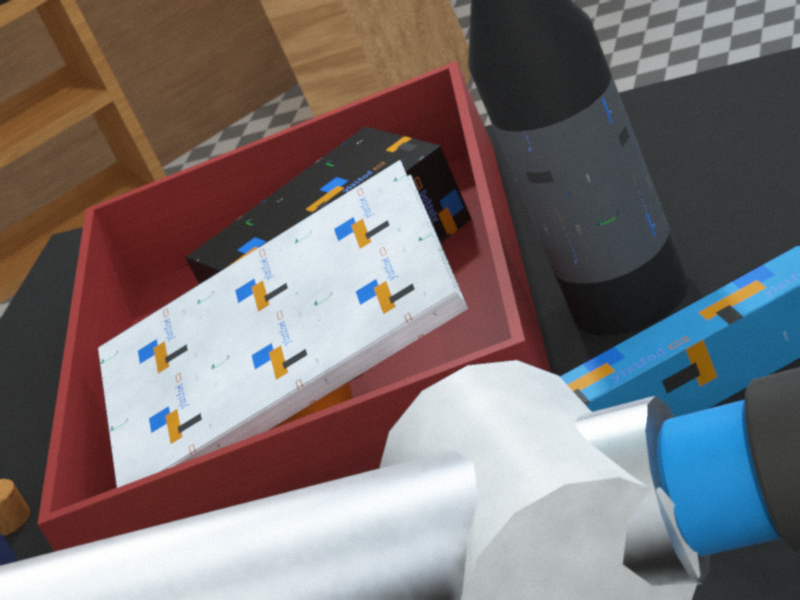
the book near column 278, row 328 vs point column 557, row 481 nearer: Point column 557, row 481
camera range to point column 376, row 39: 342.3 centimeters
range point column 704, row 558 to the book near column 278, row 328: 39.5 centimeters
point column 704, row 558 camera distance: 87.2 centimeters
